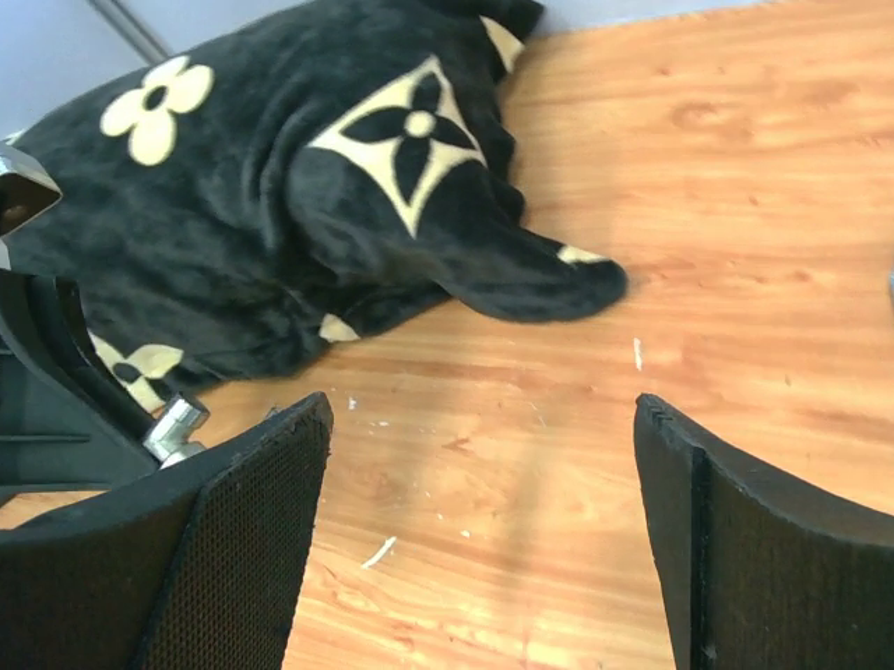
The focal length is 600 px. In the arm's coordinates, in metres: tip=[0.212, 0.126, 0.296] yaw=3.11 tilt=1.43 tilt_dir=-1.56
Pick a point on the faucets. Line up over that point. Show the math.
Faucets: at (175, 426)
Going straight down, the gripper lands at: (650, 590)
Gap right in the picture: about -0.190 m
Gap up in the picture: about 0.052 m
Picture right, in the arm's axes = (cos(yaw), sin(yaw)) = (cos(3.11), sin(3.11)) = (-1.000, 0.032)
Picture up, in the arm's axes = (-sin(yaw), cos(yaw)) = (-0.032, -1.000)
Move = gap right * picture right + gap up * picture up = -0.190 * (-1.000, 0.032) + 0.052 * (-0.032, -1.000) = (0.188, -0.058) m
Goal = tip + move = (0.212, 0.126) + (0.188, -0.058) = (0.400, 0.068) m
Distance to move = sqrt(0.188^2 + (-0.058)^2) = 0.197 m
Already lined up (within 0.02 m)? 0.197 >= 0.02, so no
